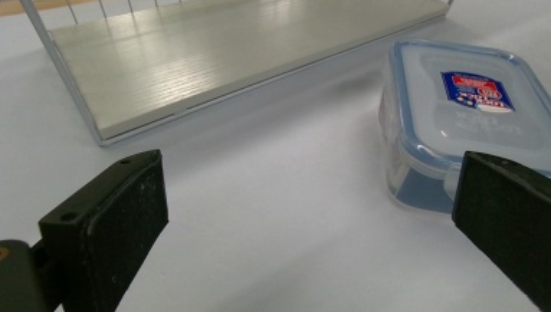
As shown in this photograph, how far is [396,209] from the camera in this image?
0.626ft

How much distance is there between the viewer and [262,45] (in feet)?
0.941

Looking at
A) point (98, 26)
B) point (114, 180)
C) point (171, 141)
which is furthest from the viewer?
point (98, 26)

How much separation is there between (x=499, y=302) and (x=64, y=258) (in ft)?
0.627

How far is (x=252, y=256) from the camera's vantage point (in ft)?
0.549

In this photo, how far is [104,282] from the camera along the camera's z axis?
65 mm

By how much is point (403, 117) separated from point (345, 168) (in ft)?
0.182

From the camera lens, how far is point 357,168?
0.693 ft

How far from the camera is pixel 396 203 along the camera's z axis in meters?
0.194

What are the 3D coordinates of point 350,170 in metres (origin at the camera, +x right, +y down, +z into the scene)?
(0.050, 0.010, 0.210)

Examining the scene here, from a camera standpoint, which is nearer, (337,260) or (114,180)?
(114,180)

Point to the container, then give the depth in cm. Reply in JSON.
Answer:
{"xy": [478, 115], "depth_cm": 17.0}

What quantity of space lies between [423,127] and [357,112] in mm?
87

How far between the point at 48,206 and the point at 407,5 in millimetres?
396

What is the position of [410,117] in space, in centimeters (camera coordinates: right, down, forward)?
(7.4, -2.1, 16.9)

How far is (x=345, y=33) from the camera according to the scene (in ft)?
1.013

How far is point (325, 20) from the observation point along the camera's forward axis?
325 mm

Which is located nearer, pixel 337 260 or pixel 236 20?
pixel 337 260
